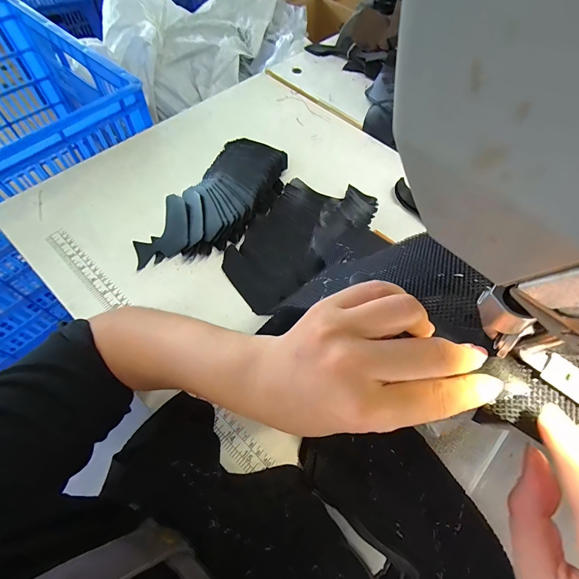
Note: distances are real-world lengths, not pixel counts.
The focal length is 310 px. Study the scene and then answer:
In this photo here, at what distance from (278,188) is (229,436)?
0.334 m

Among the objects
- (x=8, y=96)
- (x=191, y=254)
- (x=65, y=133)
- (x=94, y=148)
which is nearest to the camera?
(x=191, y=254)

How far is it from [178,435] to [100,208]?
1.120 feet

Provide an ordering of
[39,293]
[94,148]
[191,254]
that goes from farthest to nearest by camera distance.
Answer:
[39,293], [94,148], [191,254]

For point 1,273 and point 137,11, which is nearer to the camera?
point 1,273

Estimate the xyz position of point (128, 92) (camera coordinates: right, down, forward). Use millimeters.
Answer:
(-271, -332, 528)

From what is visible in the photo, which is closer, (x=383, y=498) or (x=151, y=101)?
(x=383, y=498)

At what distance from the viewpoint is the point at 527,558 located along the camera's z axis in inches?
5.59

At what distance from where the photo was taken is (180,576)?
0.214 m

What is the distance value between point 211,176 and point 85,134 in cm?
24.0

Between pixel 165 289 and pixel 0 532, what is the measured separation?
256mm

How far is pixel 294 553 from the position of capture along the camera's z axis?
0.855 feet

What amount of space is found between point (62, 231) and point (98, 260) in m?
0.065

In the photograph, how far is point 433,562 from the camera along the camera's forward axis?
263mm

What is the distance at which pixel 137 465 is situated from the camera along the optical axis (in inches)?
11.37

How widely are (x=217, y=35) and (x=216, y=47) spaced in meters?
0.024

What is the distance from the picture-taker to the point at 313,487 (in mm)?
282

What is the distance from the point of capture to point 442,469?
0.954 ft

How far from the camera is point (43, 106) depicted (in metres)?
0.779

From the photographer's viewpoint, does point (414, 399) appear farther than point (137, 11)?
No

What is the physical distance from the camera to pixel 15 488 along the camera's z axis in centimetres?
17.6

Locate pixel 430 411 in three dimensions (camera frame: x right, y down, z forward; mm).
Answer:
(63, 55, 140)

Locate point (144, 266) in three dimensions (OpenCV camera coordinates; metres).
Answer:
(-0.186, -0.029, 0.402)
